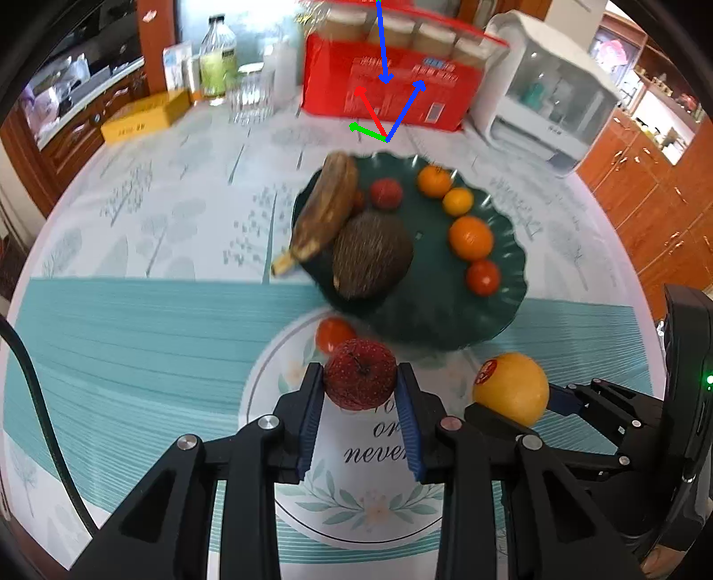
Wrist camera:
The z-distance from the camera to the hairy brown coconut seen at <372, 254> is 18.8 centimetres.
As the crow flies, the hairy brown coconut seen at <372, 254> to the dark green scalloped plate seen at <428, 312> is 7.6 centimetres.
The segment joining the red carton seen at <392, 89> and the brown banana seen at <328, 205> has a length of 29.7 centimetres.
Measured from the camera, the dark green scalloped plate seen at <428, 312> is 22.7 centimetres away.
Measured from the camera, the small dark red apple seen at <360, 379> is 10.8 centimetres away.
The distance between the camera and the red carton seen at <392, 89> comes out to 32.6 centimetres.
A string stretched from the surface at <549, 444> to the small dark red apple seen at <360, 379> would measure 23.4 centimetres.
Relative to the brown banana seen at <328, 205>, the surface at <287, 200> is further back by 8.0 centimetres.
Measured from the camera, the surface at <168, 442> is 15.4 centimetres away.
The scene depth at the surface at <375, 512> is 15.7 centimetres.
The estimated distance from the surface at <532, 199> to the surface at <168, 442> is 55.6 centimetres.
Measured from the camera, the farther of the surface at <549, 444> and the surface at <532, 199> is the surface at <532, 199>.
